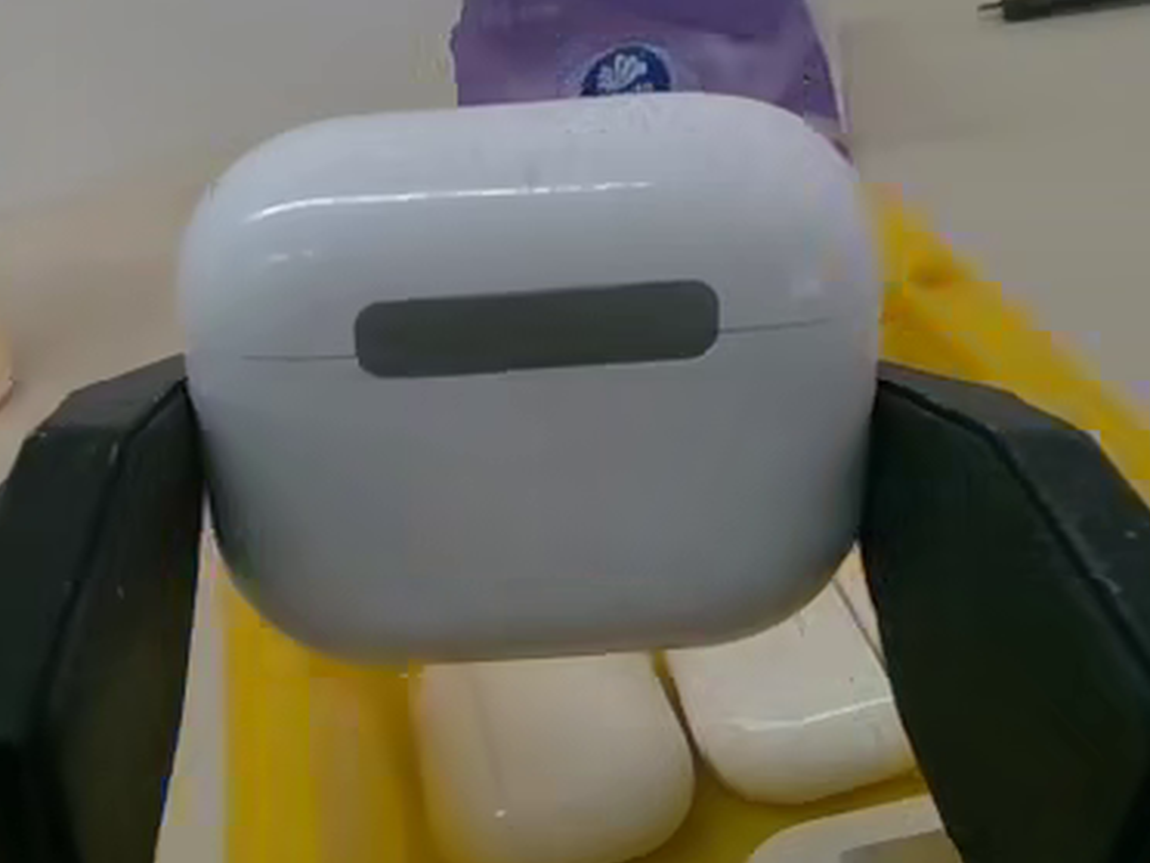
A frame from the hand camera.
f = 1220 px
**Planning a pinch grasp: is the closed white case narrower than the 90 mm finger gap?**
yes

**What's the camera depth reading for the closed white case? (Unit: millimeters)**
roughly 85 mm

